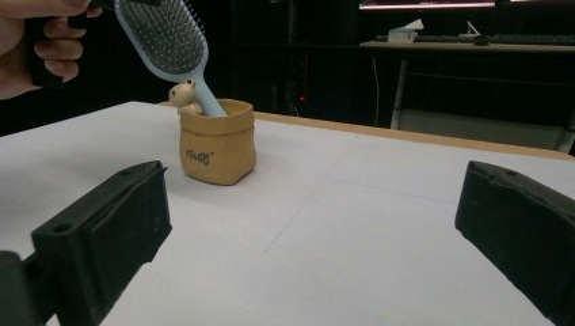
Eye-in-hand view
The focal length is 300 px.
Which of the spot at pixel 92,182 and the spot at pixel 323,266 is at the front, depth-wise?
the spot at pixel 323,266

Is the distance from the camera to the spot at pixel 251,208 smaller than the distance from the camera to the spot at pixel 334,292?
no

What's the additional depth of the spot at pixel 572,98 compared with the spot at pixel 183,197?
38.9 inches

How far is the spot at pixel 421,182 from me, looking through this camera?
12.3 inches

